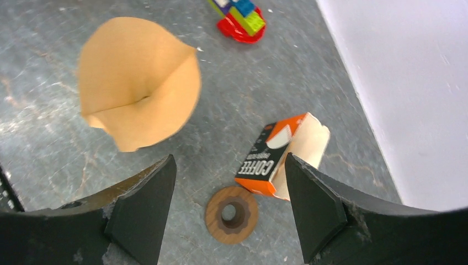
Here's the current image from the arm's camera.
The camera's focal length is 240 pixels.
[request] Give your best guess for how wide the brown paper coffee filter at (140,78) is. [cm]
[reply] roughly 9.8 centimeters
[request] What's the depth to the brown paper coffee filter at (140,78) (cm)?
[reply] I'd say 25.6 centimeters.
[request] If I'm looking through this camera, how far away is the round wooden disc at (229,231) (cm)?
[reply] Looks like 41.5 centimeters.
